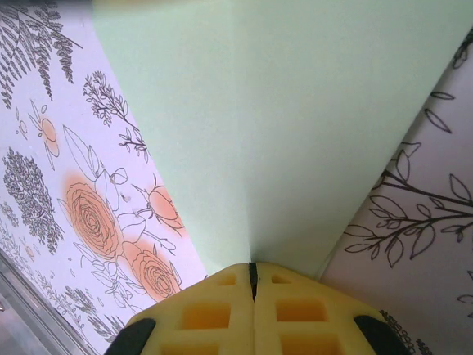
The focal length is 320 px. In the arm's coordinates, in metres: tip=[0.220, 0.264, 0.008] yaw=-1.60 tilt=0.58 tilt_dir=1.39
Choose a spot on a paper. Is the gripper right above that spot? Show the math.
Paper: pixel (276, 91)
Where the gripper would land: (257, 276)
Offset right in the image ≈ 0.006 m
Offset up in the image ≈ 0.054 m
Image right, in the arm's axes = (cos(yaw), sin(yaw)) = (cos(-1.60), sin(-1.60)) = (-0.029, -1.000)
Image up, in the arm's axes = (-sin(yaw), cos(yaw)) = (1.000, -0.029)
Move = offset right × image right + offset up × image up = 0.006 × (-0.029, -1.000) + 0.054 × (1.000, -0.029) = (0.054, -0.008) m
New position = tip + move = (0.220, 0.264) + (0.054, -0.008) = (0.274, 0.256) m
Length of the move = √(0.054² + (-0.008)²) = 0.055 m
Lined up (within 0.02 m)? 0.055 ≥ 0.02, so no
